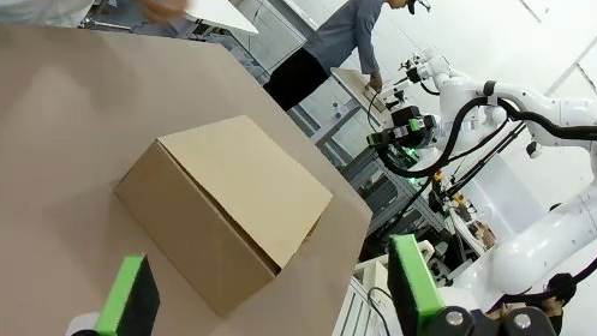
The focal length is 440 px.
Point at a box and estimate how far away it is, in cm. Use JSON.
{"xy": [224, 202], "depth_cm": 41.9}
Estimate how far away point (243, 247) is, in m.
0.409
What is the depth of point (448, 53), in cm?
392.8
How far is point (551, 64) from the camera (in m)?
3.543
